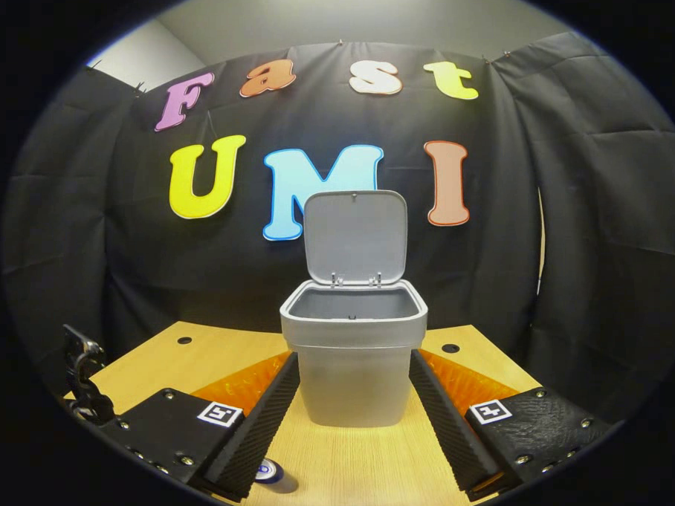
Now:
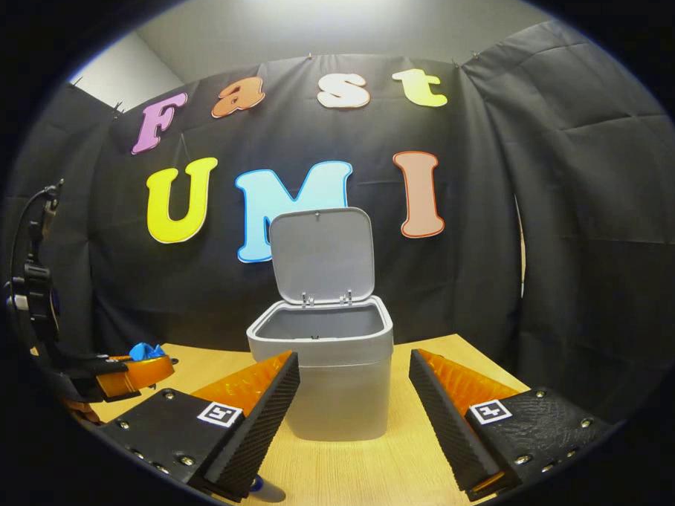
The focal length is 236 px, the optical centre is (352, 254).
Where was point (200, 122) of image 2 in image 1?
[227, 101]
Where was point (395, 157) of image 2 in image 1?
[426, 146]
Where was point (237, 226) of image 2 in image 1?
[264, 204]
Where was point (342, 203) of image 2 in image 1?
[372, 187]
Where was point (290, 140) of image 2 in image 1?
[321, 122]
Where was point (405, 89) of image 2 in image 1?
[436, 80]
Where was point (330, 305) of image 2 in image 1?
[359, 287]
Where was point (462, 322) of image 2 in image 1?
[478, 313]
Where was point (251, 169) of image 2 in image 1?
[281, 148]
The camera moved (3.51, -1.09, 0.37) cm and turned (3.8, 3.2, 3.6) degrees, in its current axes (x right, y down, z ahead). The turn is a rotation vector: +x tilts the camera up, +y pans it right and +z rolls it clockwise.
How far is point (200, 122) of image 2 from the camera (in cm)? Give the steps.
Same point in image 1: (227, 101)
Lens distortion: too large to triangulate
Estimated depth ≈ 60.2 cm
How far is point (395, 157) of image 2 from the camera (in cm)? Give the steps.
Same point in image 1: (426, 146)
Lens distortion: too large to triangulate
Estimated depth ≈ 65.5 cm
